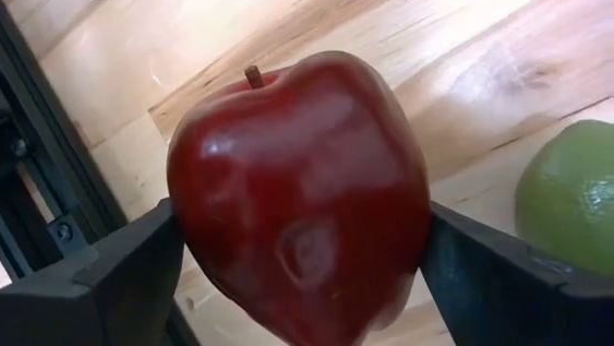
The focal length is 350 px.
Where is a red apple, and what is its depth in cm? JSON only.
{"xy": [297, 199], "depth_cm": 7.9}
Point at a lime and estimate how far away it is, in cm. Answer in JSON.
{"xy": [568, 210], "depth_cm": 9.2}
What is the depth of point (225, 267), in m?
0.087
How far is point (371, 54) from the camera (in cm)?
13.2
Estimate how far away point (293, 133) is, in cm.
8.0
